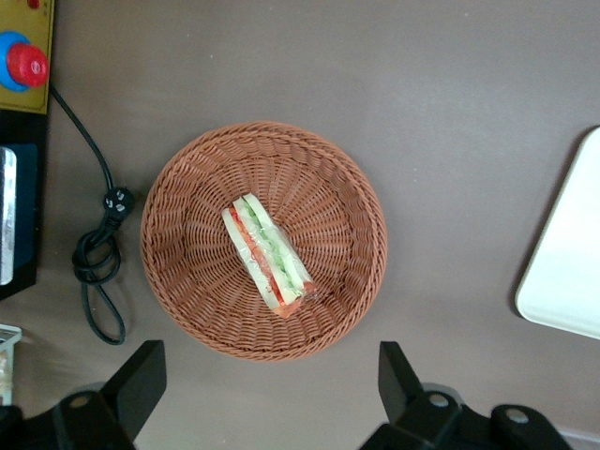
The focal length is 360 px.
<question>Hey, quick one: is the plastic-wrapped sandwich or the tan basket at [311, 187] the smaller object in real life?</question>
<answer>the plastic-wrapped sandwich</answer>
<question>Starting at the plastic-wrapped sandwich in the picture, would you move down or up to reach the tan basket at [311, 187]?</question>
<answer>up</answer>
